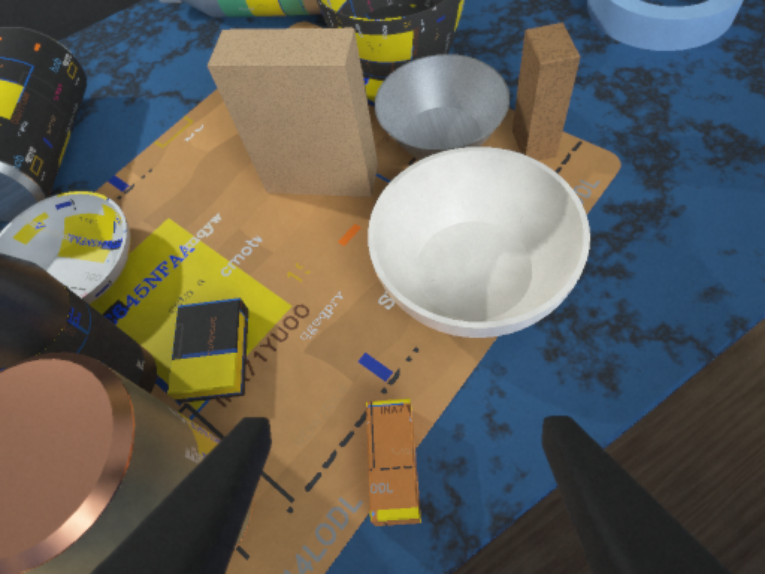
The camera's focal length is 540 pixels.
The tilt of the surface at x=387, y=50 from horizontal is 77°.
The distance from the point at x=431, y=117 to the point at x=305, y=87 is 0.12 m.
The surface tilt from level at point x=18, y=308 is 71°.
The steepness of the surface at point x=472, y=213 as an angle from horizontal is 42°.
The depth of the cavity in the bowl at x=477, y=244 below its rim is 0.04 m.
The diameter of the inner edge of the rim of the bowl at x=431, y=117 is 0.08 m.
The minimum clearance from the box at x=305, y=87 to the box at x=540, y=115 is 0.09 m.
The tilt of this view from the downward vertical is 30°.
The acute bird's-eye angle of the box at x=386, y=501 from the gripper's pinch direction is 87°.
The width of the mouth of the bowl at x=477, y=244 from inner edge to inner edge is 0.11 m.
